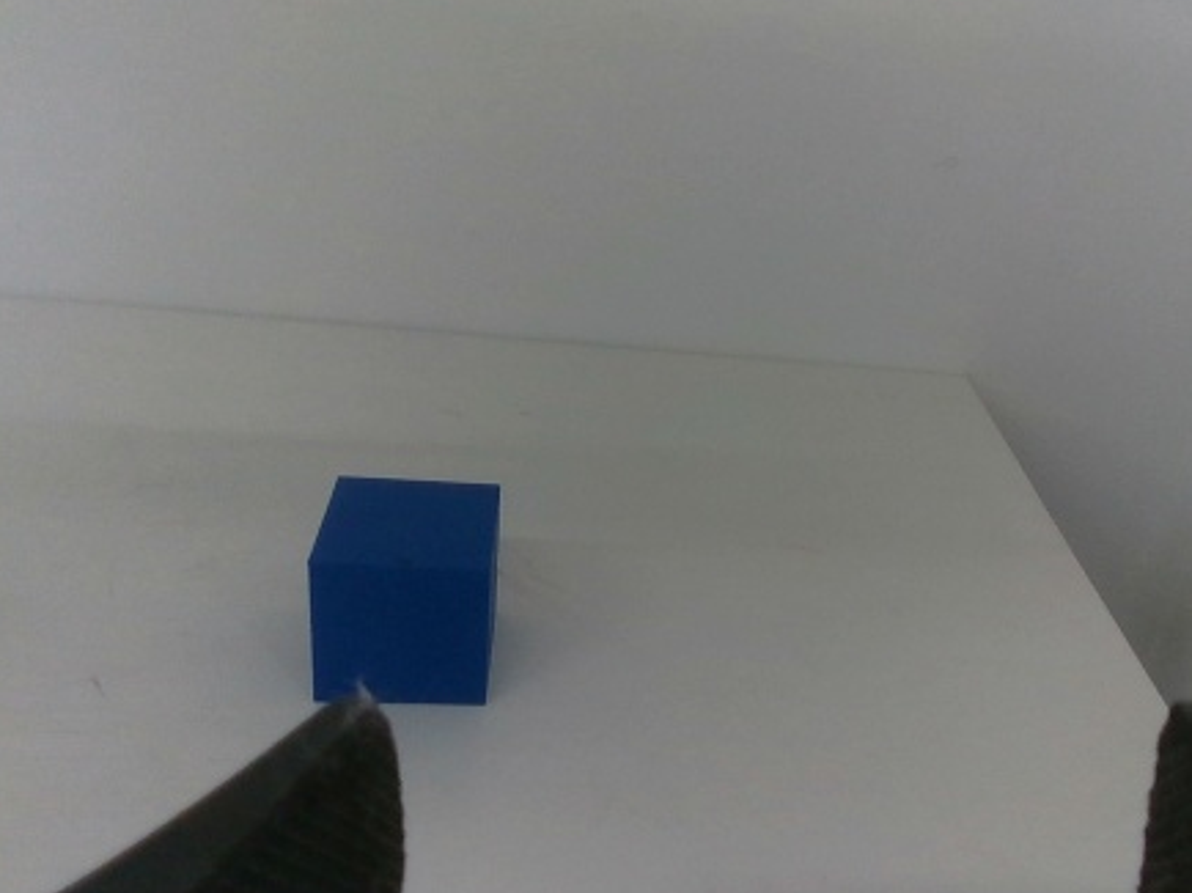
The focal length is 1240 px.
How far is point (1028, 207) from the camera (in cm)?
62.9
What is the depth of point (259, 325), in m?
0.634
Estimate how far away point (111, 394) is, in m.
0.547
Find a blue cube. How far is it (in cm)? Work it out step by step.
Location: (402, 561)
Endpoints: (397, 702), (406, 482)
Size in pixels = √((406 - 397)² + (702 - 482)²) = 220 px
True size ≈ 7.0 cm
Distance = focal length × true size / size in pixels = 1240 × 7.0 / 220 = 39.5 cm
